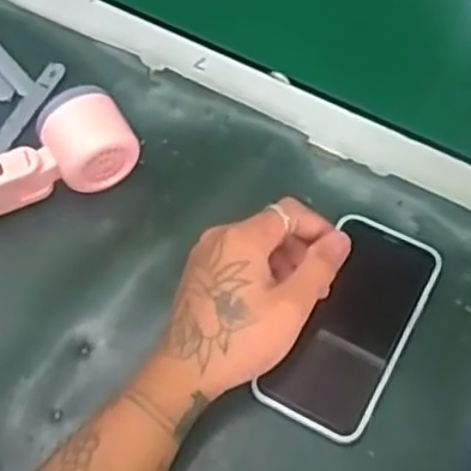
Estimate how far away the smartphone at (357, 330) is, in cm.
50.1
